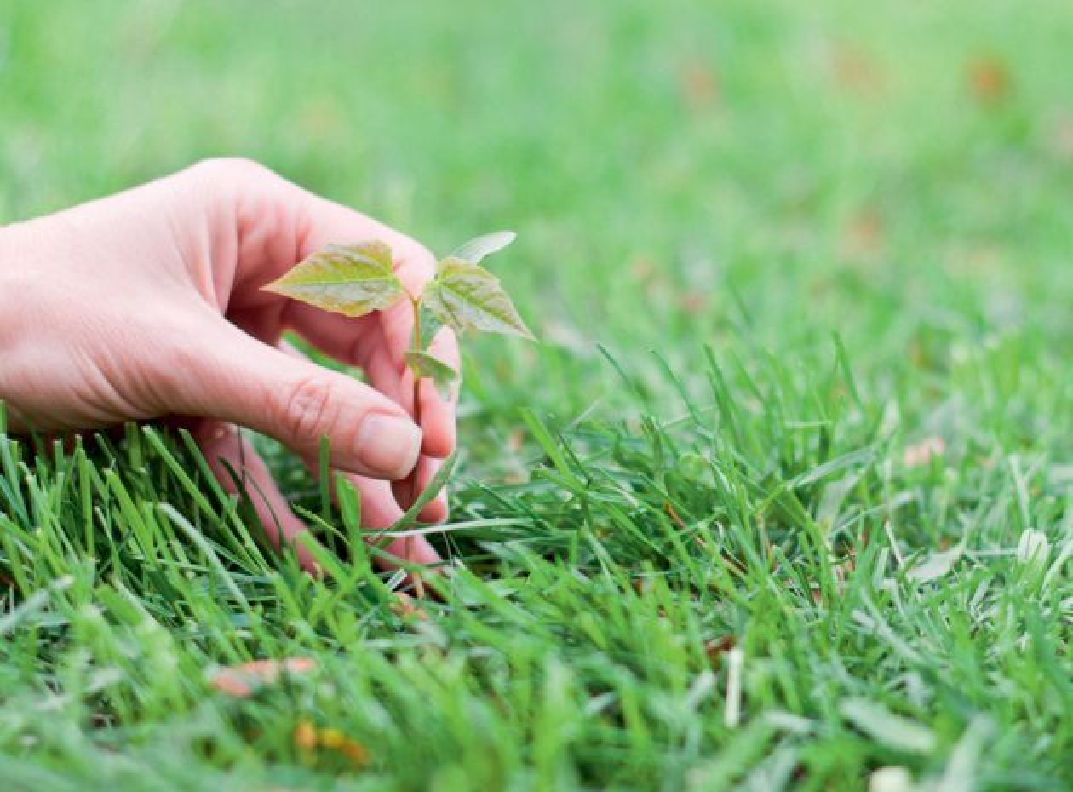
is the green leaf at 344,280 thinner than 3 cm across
Yep
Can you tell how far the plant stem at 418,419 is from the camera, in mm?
Roughly 502 mm
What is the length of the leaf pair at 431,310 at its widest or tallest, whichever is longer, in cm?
Roughly 6.2 cm
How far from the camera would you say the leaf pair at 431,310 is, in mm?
Roughly 467 mm
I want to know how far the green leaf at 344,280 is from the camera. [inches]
Roughly 18.0 in
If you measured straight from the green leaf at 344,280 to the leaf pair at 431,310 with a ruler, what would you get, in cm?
Roughly 2.4 cm
